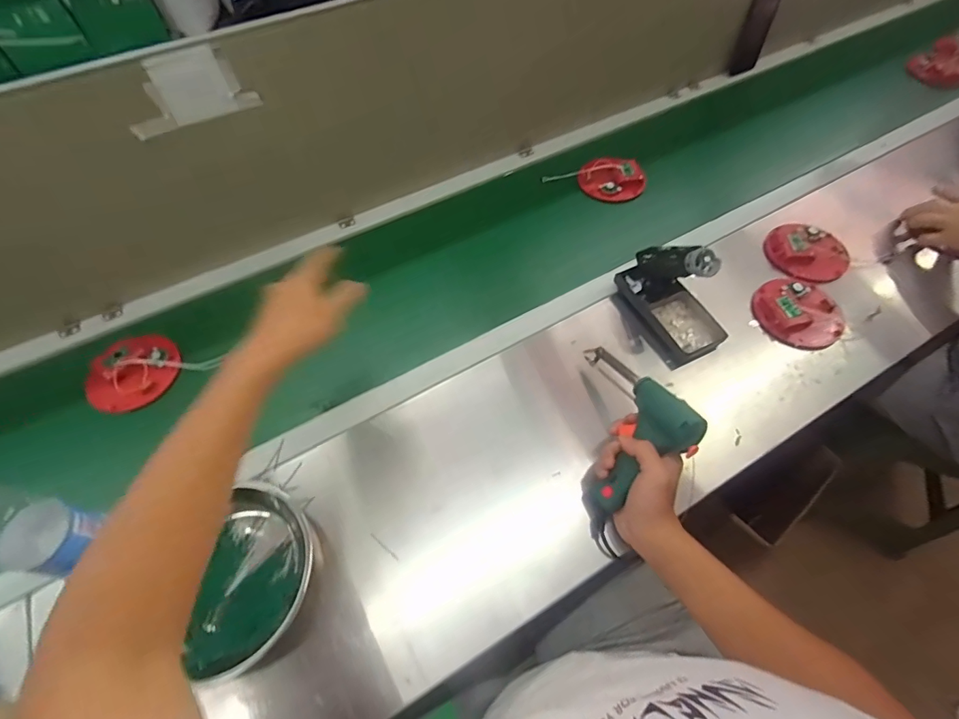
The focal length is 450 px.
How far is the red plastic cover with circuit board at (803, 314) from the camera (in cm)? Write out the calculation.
Edge pixels: (752, 315), (843, 316)
Actual size ≈ 13.6 cm
Size in pixels = sqrt((843 - 752)^2 + (316 - 315)^2) = 91 px
Distance = focal length * actual size / size in pixels = 450 * 13.6 / 91 = 67.3 cm
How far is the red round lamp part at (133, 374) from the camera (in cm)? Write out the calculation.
Edge pixels: (87, 373), (179, 373)
Actual size ≈ 13.4 cm
Size in pixels = 179 - 87 = 92 px
Distance = focal length * actual size / size in pixels = 450 * 13.4 / 92 = 65.5 cm
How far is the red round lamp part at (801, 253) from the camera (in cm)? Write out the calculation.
Edge pixels: (765, 237), (849, 268)
Actual size ≈ 14.6 cm
Size in pixels = sqrt((849 - 765)^2 + (268 - 237)^2) = 90 px
Distance = focal length * actual size / size in pixels = 450 * 14.6 / 90 = 73.0 cm
